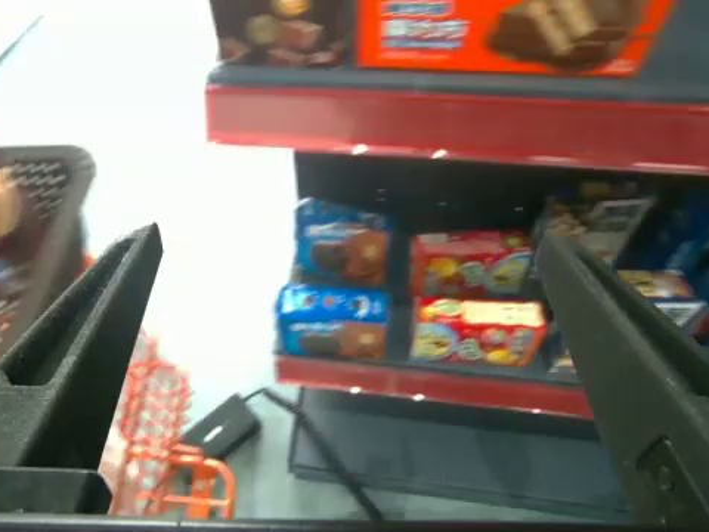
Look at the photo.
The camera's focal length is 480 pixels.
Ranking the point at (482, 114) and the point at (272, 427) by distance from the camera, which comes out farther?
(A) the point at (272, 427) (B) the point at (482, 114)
A
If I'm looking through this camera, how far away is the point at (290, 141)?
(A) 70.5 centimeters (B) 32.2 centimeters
B
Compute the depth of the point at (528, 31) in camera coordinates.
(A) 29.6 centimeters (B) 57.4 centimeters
A
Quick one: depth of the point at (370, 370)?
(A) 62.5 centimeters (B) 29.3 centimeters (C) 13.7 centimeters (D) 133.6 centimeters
A
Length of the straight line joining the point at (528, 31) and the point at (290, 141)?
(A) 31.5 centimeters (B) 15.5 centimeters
B
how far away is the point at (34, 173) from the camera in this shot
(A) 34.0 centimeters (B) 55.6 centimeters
A
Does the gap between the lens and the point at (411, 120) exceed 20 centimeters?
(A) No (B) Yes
B
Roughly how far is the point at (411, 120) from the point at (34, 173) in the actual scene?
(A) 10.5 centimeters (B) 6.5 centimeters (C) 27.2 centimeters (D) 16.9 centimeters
C
